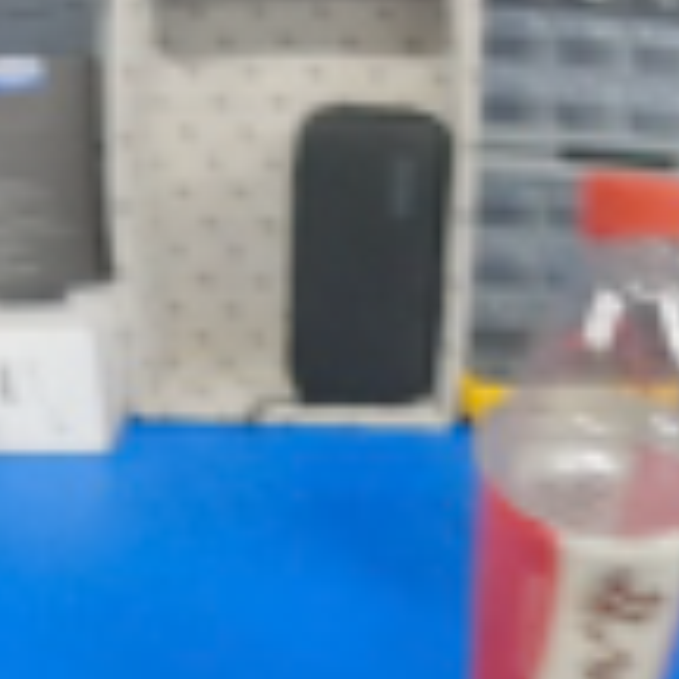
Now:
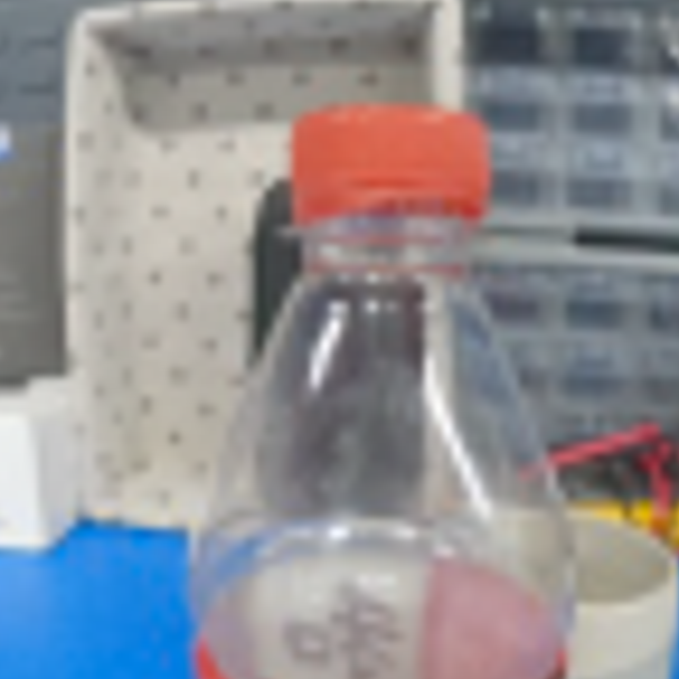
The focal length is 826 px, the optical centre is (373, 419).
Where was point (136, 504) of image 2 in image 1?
[180, 400]
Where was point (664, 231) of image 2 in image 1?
[636, 149]
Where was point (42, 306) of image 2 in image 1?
[76, 223]
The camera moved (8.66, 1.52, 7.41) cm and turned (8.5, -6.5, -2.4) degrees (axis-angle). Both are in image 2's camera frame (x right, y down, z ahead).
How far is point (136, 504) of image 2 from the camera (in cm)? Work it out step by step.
Match in image 1: (180, 400)
Lens distortion: too large to triangulate
Estimated depth ~ 56.2 cm
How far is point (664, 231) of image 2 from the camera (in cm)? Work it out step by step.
Match in image 1: (636, 149)
Lens distortion: too large to triangulate
Estimated depth ~ 53.6 cm
